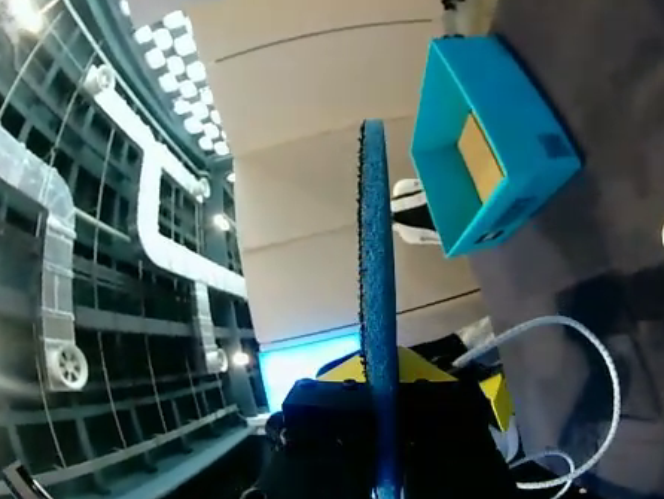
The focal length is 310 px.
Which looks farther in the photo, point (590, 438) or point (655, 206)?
point (590, 438)

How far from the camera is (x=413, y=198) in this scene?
68.84 inches

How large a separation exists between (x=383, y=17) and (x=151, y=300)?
241.72 inches

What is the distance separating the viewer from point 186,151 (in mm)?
6218

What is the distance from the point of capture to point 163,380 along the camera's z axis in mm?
5234

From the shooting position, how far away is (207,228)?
6645 millimetres

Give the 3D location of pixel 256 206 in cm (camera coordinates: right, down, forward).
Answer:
(-55.2, -30.5, 222.7)

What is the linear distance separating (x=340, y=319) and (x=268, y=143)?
1414 mm

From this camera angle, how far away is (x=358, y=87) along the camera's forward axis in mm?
2103

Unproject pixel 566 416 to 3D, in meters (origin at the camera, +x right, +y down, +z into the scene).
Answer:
(0.479, 0.376, 0.463)

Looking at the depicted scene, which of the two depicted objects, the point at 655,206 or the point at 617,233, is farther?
the point at 617,233

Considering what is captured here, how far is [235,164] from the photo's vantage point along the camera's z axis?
7.620 feet

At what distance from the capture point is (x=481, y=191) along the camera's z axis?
0.690 metres

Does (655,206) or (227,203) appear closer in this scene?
(655,206)

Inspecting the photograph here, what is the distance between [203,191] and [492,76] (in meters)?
6.782

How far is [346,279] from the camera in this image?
2064mm

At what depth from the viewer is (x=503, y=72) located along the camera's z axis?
39.1 centimetres

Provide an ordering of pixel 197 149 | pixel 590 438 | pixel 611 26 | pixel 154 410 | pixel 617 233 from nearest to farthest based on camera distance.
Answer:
pixel 611 26 → pixel 617 233 → pixel 590 438 → pixel 154 410 → pixel 197 149

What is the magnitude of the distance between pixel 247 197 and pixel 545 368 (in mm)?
2127

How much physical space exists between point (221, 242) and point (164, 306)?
73.79 inches

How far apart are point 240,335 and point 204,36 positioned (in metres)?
6.694

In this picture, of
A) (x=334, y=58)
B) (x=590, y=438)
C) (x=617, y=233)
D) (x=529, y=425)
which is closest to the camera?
(x=617, y=233)

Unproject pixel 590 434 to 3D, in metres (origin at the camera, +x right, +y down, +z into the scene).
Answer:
(0.476, 0.380, 0.374)
